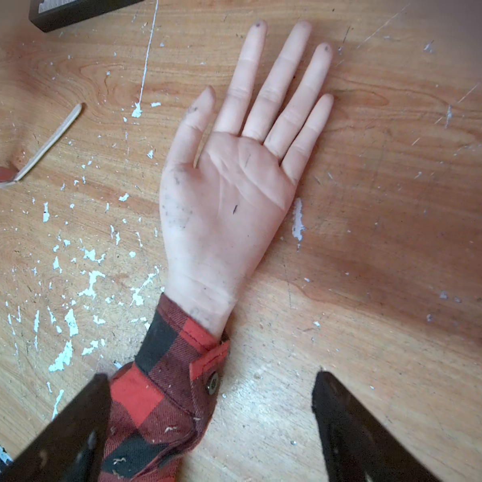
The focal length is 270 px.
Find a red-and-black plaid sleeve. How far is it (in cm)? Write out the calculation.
Pixel: (165, 387)
Opposite edges: (113, 377), (204, 430)
Apparent size = √((204 - 113)² + (430 - 377)²) = 105 px
True size ≈ 6.4 cm
Distance from the camera = focal length · true size / apparent size = 270 · 6.4 / 105 = 16.5 cm
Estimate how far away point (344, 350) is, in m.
0.173
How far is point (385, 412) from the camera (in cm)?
16.2
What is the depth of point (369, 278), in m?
0.171
